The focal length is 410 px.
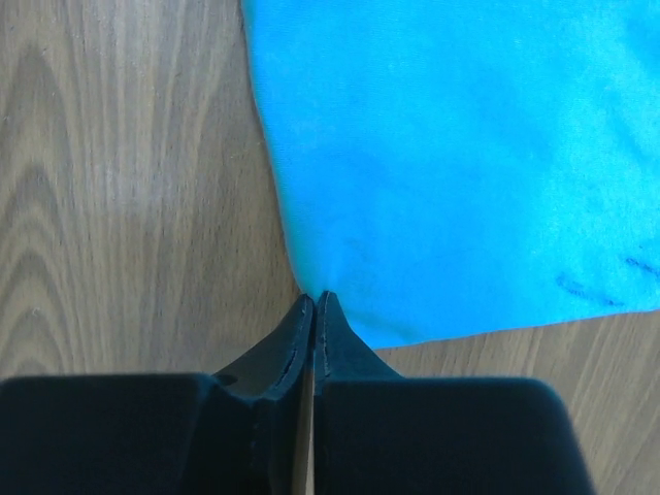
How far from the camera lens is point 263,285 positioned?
150mm

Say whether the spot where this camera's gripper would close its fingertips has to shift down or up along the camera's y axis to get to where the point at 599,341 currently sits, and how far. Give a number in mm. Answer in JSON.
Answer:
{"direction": "down", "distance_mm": 20}

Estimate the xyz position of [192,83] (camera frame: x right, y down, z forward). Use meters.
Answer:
(-0.045, -0.054, 0.130)

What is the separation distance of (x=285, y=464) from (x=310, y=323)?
0.173 ft

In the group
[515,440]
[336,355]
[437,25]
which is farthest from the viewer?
[437,25]

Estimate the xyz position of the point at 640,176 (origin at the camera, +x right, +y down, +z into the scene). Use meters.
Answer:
(0.114, -0.027, 0.149)

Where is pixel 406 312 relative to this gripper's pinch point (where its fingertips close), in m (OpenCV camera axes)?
(0.034, 0.005, 0.007)

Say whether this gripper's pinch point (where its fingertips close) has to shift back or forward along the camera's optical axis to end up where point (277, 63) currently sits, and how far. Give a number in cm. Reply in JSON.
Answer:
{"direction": "back", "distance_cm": 1.9}

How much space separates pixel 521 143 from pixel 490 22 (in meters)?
0.04

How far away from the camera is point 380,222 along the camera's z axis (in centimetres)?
14.6

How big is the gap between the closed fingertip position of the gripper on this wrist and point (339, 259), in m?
0.02

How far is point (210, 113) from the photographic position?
133mm

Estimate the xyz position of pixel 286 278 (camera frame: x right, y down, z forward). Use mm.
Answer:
(-17, 10, 150)

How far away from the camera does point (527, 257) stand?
15.4cm

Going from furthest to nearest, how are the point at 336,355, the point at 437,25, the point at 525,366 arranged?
1. the point at 525,366
2. the point at 437,25
3. the point at 336,355

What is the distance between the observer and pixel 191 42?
0.416 feet

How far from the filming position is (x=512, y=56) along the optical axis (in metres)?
0.13

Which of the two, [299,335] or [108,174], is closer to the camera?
[299,335]

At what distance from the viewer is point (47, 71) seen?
4.89 inches

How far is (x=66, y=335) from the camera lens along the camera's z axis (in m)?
0.15

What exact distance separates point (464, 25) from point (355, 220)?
0.237 ft

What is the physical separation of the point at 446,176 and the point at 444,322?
0.185ft

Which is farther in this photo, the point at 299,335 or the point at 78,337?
the point at 78,337

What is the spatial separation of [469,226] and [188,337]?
0.367 feet

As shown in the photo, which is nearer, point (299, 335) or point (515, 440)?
point (515, 440)

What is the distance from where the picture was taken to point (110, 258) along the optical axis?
14.1 cm

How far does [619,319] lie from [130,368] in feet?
0.66
